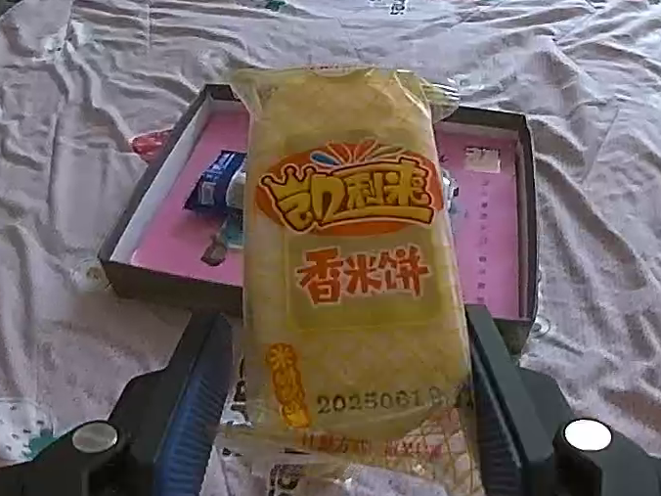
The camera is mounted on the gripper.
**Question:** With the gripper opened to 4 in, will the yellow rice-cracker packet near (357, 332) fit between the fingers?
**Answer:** yes

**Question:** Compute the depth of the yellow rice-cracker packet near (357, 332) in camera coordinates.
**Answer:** 99 mm

